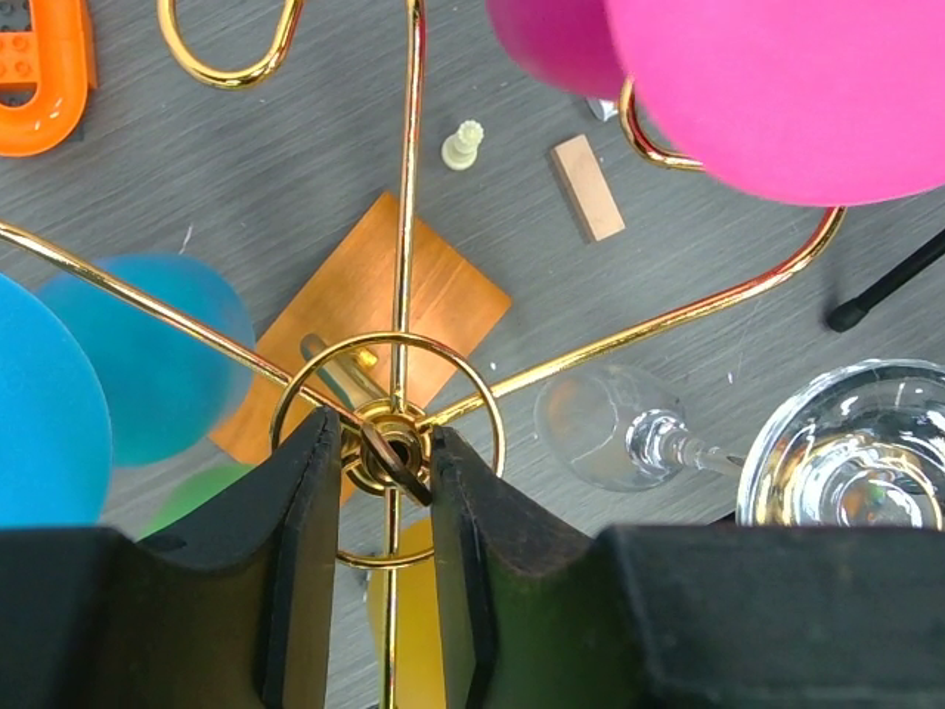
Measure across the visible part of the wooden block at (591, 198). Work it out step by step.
True size ≈ 7.5 cm
Endpoints: (567, 142), (608, 237)
Size in pixels = √((608 − 567)² + (237 − 142)²) = 103 px
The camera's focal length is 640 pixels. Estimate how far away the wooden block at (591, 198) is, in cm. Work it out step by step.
Distance = focal length × true size ÷ size in pixels = 640 × 7.5 ÷ 103 = 46.6 cm
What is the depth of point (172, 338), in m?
0.20
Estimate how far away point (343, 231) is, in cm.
46.4
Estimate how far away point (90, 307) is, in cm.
19.4
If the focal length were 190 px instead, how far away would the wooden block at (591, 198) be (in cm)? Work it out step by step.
Distance = focal length × true size ÷ size in pixels = 190 × 7.5 ÷ 103 = 13.8 cm
